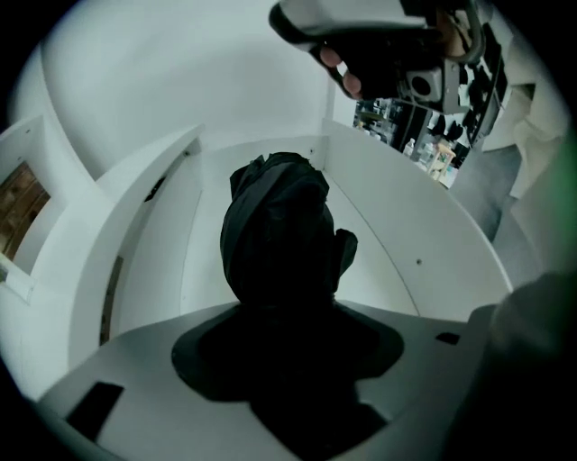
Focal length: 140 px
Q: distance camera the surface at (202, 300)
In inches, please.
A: 10.4 in
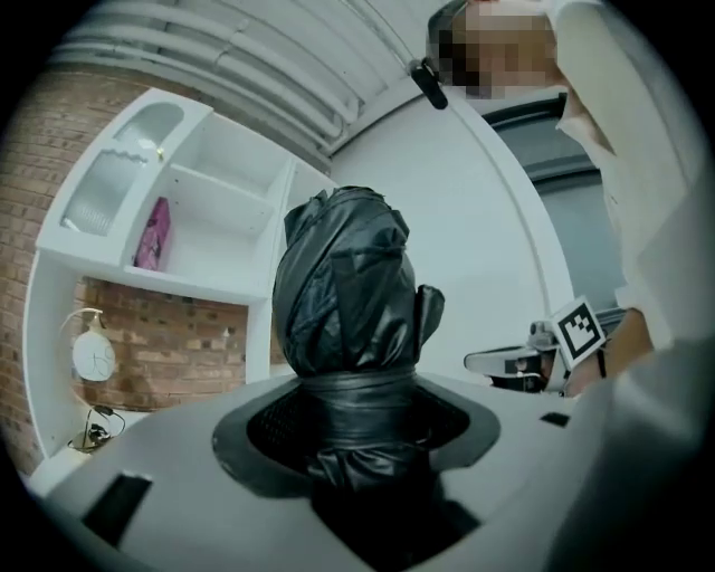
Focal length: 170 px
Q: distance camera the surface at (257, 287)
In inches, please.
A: 20.7 in
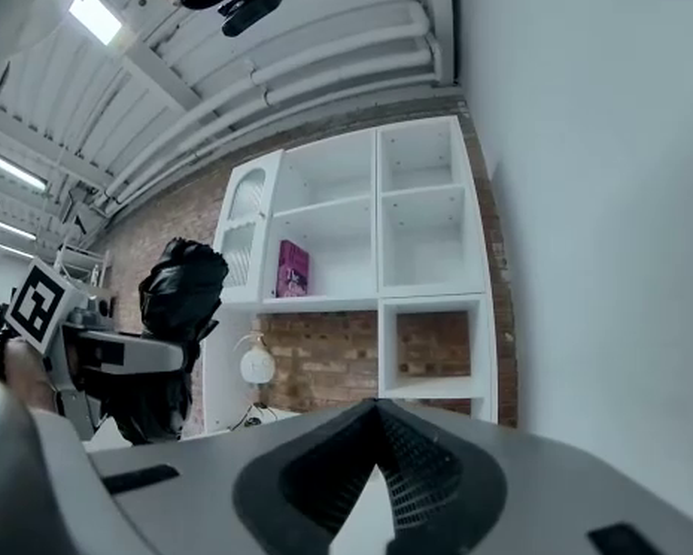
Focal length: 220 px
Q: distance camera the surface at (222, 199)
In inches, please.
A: 60.5 in
